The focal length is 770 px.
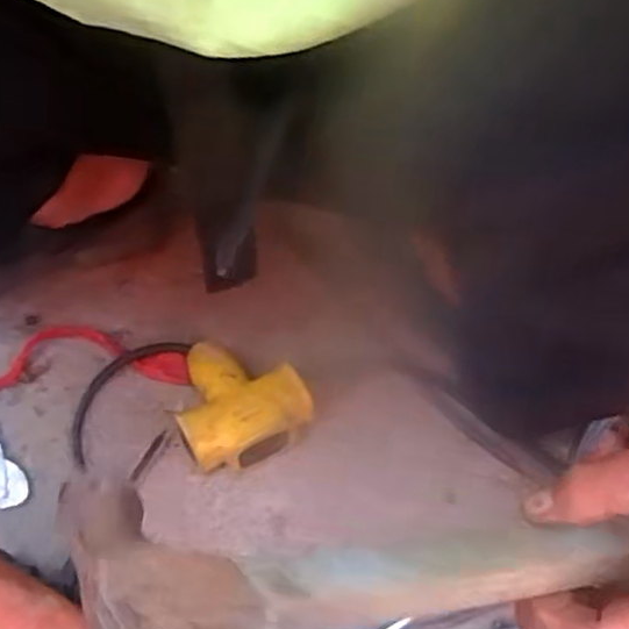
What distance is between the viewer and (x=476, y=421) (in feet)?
1.70

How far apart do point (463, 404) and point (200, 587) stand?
339 mm

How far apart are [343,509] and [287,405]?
0.08 meters

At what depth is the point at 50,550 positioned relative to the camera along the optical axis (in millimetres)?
452

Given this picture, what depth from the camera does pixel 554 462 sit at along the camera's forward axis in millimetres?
475

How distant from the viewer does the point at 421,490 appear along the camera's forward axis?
19.70 inches

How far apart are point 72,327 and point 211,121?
0.577ft

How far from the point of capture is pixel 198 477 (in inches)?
19.61

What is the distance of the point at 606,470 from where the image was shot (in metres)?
0.31

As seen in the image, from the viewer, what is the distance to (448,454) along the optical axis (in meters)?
0.52

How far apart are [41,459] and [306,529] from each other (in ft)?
0.59

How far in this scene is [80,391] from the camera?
0.52m

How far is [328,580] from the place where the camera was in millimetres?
248

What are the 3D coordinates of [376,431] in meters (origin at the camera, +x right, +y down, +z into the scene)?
(0.041, 0.083, 0.525)

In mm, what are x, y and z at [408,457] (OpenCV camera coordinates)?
(63, 99, 514)

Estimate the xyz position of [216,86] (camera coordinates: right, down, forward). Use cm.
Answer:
(-7.0, -15.4, 57.3)

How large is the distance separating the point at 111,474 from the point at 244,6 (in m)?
0.33
